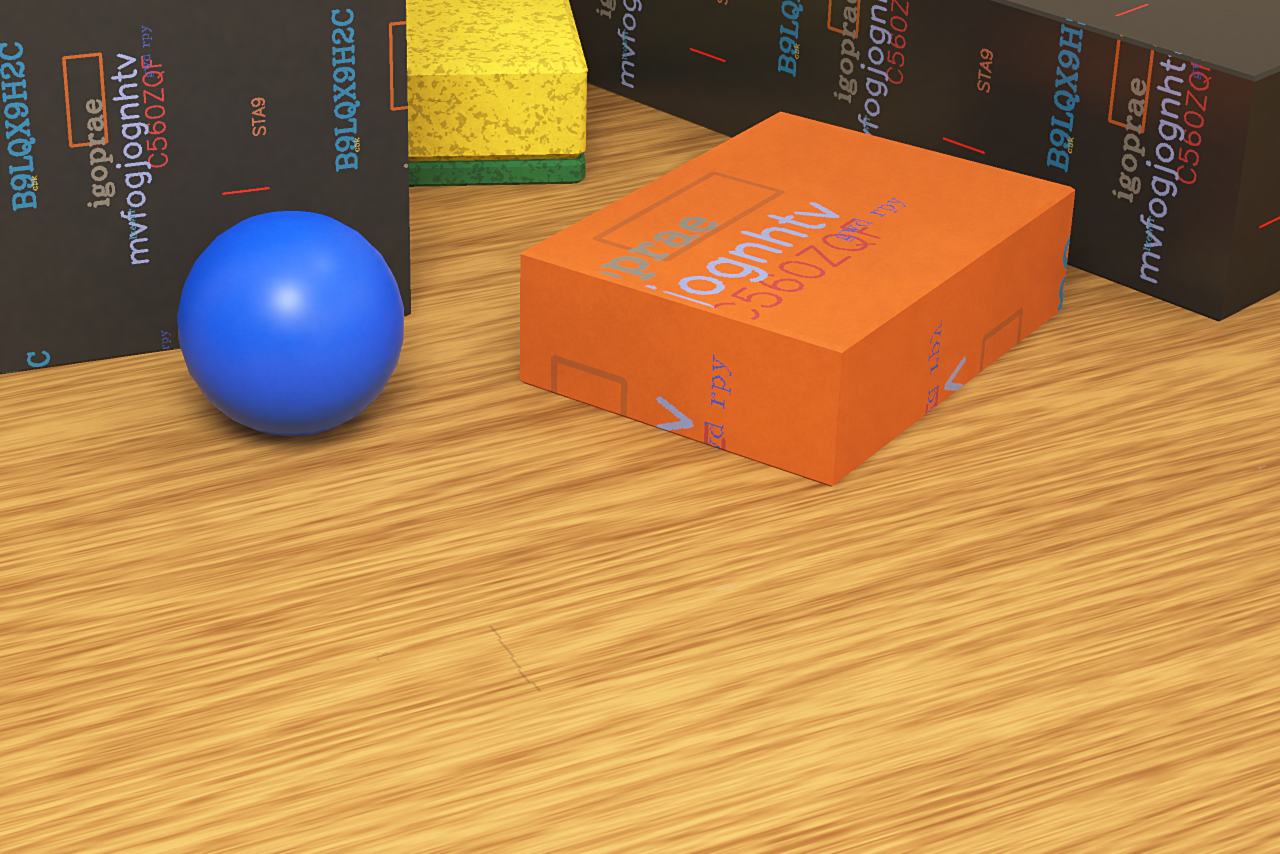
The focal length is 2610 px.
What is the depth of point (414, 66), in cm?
60.1
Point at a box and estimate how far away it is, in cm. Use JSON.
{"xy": [795, 292], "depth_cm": 49.8}
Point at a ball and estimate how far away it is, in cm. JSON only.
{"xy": [291, 323], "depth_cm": 47.7}
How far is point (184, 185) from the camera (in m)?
0.519
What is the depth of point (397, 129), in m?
0.531
